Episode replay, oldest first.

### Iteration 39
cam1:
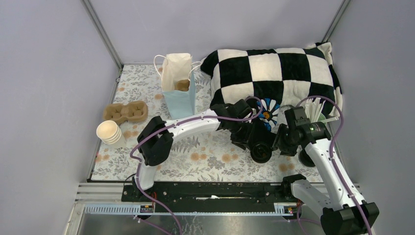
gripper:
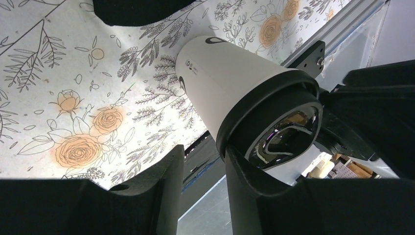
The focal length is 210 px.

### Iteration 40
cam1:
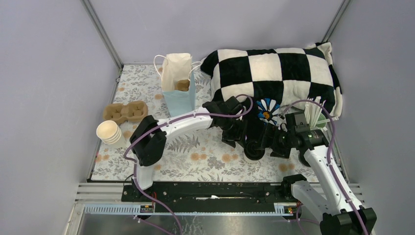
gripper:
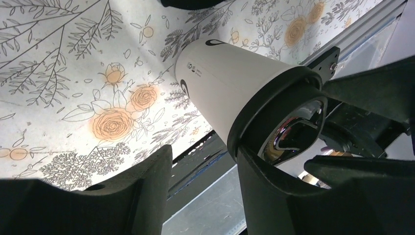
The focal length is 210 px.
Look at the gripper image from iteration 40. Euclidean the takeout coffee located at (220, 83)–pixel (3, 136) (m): 0.175
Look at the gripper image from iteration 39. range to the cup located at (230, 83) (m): 0.140
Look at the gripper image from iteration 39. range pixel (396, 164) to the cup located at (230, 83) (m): 0.113
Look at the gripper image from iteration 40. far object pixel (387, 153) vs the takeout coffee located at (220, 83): pixel (387, 153)
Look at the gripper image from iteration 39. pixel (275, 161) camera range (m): 0.150
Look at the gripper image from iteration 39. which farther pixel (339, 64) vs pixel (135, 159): pixel (339, 64)
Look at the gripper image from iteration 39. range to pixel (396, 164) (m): 0.127
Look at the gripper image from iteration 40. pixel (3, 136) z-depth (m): 0.164
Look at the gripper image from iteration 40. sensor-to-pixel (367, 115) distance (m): 0.262
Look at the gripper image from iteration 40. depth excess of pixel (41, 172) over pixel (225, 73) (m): 0.041
